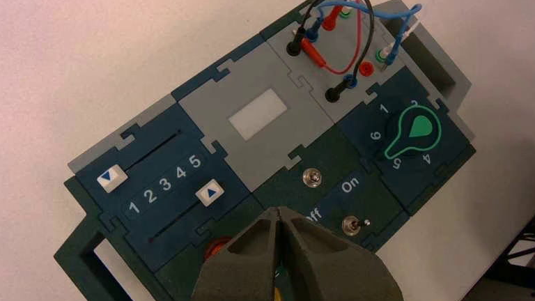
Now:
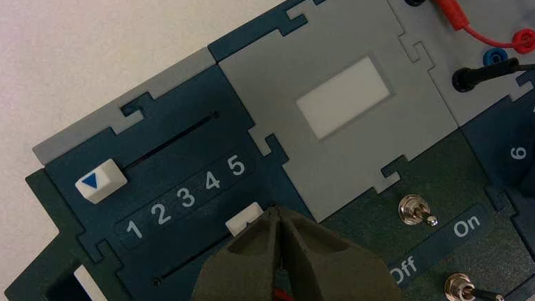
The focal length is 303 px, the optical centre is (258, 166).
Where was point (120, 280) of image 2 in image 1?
[127, 241]
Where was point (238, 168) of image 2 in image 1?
[196, 163]
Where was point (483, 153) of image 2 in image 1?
[352, 138]
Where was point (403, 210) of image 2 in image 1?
[306, 178]
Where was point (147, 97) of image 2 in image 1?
[136, 126]
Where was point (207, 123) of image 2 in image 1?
[174, 138]
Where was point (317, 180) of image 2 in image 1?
[247, 165]
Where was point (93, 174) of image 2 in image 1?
[107, 172]
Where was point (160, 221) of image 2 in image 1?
[150, 201]
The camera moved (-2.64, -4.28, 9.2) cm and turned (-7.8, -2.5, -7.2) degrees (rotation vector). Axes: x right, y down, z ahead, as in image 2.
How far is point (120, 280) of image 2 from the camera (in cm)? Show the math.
In image 1: (127, 241)
Lens distortion: small
Corrected for the turn = (127, 241) rotated by (7.8, 2.5, 7.2) degrees = (139, 182)
Disparity in y = 182 - 280 = -98 px
Pixels from centre = 182 - 166 = 16 px
Depth = (focal length * move down - pixels from centre * move ahead) / disparity = (303 * (-4.28) - 16 * 9.2) / (-98) = (-1296.84 - 147.2) / (-98) = -1444.04 / (-98) = 14.7 cm
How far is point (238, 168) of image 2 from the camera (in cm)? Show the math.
In image 1: (196, 163)
Lens distortion: small
Corrected for the turn = (196, 163) rotated by (7.8, 2.5, 7.2) degrees = (212, 115)
Disparity in y = 115 - 168 = -53 px
Pixels from centre = 115 - 166 = -51 px
Depth = (focal length * move down - pixels from centre * move ahead) / disparity = (303 * (-4.28) - (-51) * 9.2) / (-53) = (-1296.84 - (-469.2)) / (-53) = -827.64 / (-53) = 15.6 cm
